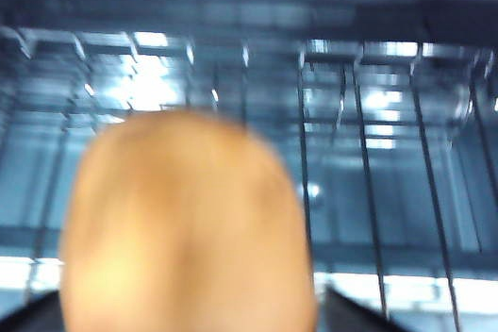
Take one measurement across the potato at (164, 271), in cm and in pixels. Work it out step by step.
Actual size ≈ 5.6 cm
Opposite edges: (60, 288), (307, 249)
Apparent size = sqrt((307 - 60)^2 + (288 - 249)^2) = 250 px
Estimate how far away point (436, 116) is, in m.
0.23
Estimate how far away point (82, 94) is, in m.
0.24
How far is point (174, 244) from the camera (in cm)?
8.3
